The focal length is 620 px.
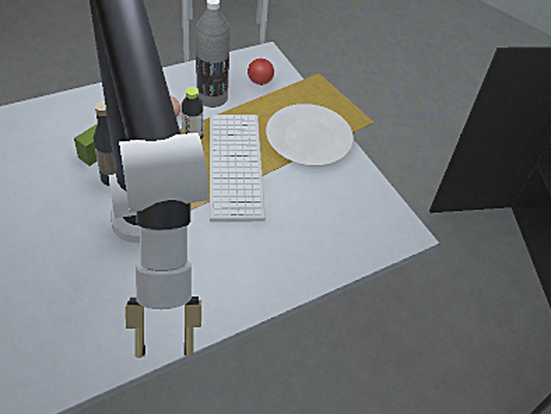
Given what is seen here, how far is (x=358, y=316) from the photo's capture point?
2294 mm

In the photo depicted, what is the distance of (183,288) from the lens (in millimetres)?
860

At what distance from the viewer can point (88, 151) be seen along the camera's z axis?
4.916 ft

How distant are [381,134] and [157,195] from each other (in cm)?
224.2

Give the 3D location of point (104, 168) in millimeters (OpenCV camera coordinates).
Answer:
(-398, -90, 1449)

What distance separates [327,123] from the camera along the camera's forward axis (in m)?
1.69

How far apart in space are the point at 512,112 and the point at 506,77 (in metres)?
0.19

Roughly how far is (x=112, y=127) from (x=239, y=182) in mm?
401

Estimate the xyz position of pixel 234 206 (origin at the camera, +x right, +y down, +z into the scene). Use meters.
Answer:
(-0.097, -0.002, 1.466)

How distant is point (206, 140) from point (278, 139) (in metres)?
0.19

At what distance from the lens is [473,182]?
251.0 cm

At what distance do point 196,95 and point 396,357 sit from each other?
122.8 cm

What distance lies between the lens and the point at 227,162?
1552mm

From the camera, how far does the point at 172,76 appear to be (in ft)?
5.83

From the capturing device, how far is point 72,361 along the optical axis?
4.001ft

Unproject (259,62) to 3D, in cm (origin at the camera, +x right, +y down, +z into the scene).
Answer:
(-4.6, -41.2, 173.7)

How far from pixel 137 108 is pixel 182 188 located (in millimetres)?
130

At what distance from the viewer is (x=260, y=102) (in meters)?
1.73
